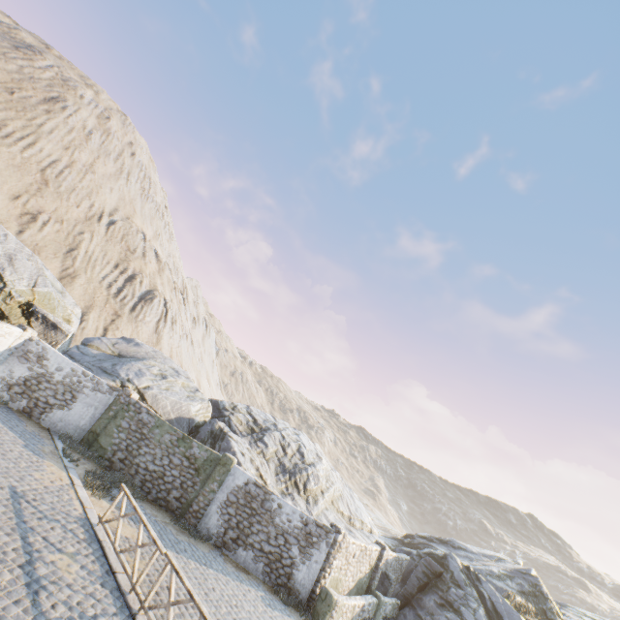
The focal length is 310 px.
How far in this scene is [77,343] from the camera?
103 ft

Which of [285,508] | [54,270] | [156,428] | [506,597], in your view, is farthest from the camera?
[54,270]

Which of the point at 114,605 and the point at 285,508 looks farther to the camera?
the point at 285,508

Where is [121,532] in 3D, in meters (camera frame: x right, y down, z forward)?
(-6.27, 7.40, 10.31)

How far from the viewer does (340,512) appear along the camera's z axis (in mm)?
23781

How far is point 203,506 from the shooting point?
45.6 feet

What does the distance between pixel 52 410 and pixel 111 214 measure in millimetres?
47688

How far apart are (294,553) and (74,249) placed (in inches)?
1689

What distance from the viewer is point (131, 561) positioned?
30.2ft

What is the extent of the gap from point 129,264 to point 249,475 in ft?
144

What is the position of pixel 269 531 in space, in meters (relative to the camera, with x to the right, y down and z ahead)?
(-1.78, 9.82, 13.75)

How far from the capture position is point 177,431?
603 inches

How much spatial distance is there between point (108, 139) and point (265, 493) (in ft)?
240

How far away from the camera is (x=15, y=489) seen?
9.20m

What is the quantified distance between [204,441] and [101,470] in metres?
5.22

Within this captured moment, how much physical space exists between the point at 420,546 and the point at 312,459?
41.5 feet

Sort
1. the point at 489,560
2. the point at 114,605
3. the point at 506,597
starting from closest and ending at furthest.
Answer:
the point at 114,605 < the point at 506,597 < the point at 489,560

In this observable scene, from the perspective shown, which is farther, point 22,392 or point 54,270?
point 54,270

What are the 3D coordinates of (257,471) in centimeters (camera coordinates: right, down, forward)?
(-305, 931, 1789)

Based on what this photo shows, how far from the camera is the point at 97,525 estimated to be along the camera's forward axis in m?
9.77

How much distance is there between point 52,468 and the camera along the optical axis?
11617mm

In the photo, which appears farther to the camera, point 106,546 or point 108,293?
point 108,293

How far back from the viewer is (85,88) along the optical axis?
2440 inches
